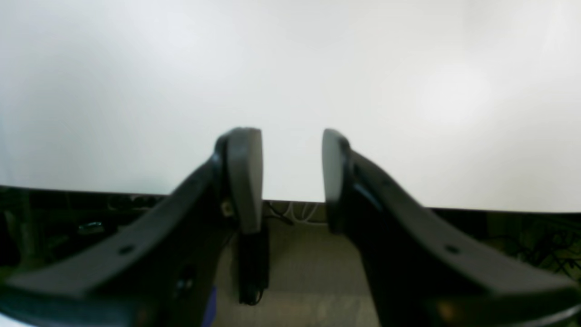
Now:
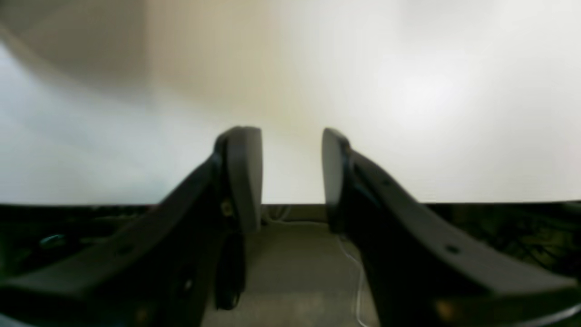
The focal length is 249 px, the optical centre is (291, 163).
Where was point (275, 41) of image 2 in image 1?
[339, 43]
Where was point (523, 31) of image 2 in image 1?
out of view
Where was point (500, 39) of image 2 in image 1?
[573, 43]
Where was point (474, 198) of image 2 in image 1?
[537, 208]
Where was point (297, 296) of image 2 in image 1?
[319, 297]
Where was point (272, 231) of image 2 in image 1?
[297, 231]
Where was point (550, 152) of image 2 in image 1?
out of view
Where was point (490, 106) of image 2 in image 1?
[560, 113]
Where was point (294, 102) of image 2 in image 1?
[355, 104]
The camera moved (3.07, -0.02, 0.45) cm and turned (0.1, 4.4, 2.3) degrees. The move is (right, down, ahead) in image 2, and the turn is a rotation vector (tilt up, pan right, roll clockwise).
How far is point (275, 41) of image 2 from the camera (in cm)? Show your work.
Same point in image 1: (339, 43)
Lens distortion: small
Corrected for the turn = (339, 43) rotated by (-0.1, -4.4, -2.3) degrees = (315, 43)
Parallax in x = 315 − 275 = 40 px
Pixels from centre = 315 − 291 = 24 px
Depth = (focal length × move right − pixels from centre × move ahead) / parallax = (249 × 3.07 − 24 × 0.45) / 40 = (764.43 − 10.8) / 40 = 753.63 / 40 = 18.8 cm
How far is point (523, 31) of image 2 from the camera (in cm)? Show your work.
Same point in image 1: out of view, so can't triangulate
Depth by eye ≈ 20.7 cm
